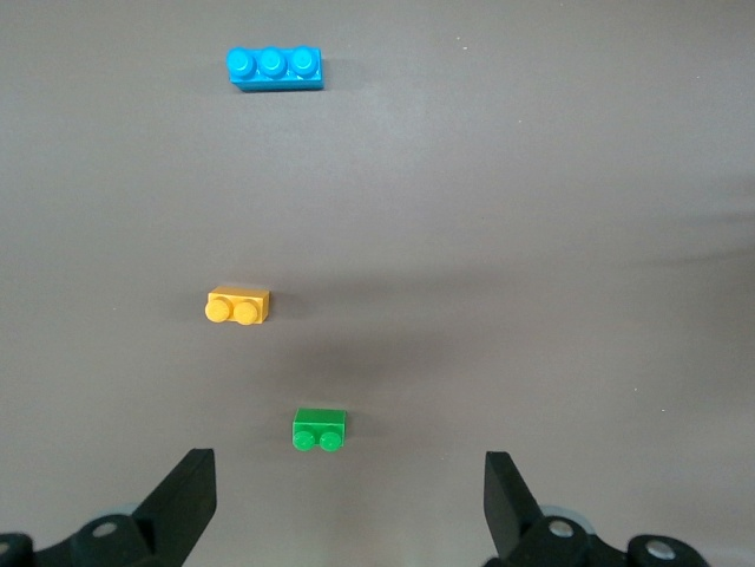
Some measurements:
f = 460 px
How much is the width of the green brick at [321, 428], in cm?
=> Roughly 4.5 centimeters.
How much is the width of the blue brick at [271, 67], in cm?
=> Roughly 4.5 centimeters.
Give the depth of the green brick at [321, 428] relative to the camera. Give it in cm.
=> Roughly 56.1 centimeters.
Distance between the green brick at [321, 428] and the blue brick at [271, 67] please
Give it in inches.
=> Roughly 16.1 inches.
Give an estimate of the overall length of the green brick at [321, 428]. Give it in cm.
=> Roughly 6.4 centimeters.
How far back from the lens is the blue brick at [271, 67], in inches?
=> Roughly 18.1 inches.
